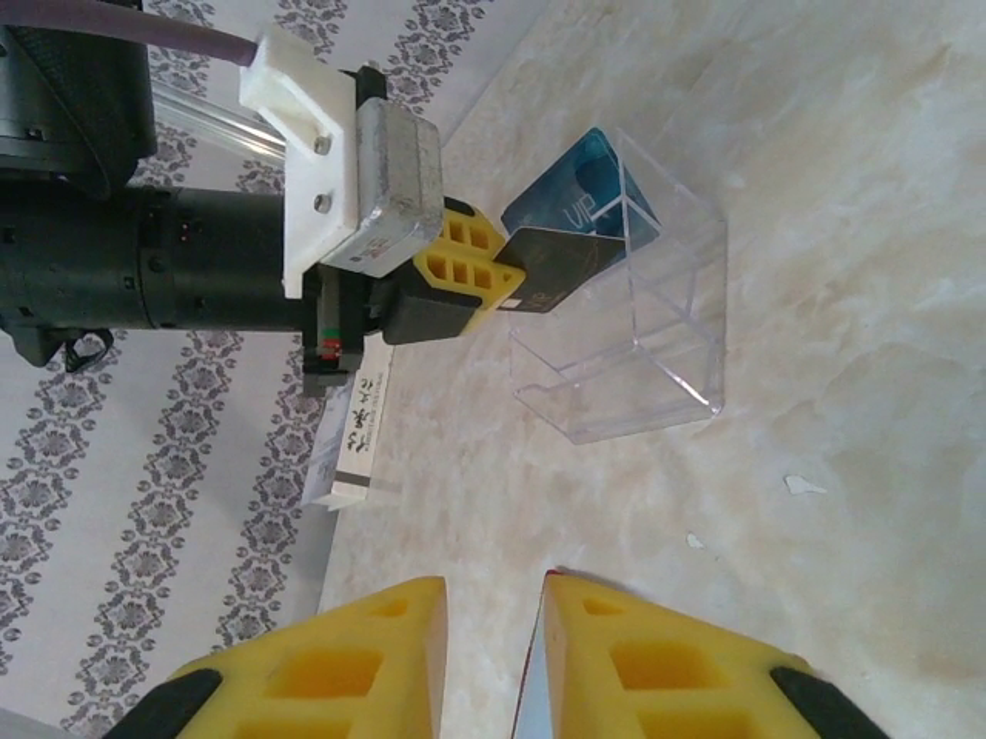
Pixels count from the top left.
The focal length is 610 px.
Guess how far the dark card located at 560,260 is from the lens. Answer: 11.1 inches
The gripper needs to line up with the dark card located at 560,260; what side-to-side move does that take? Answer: right by 1.2 inches
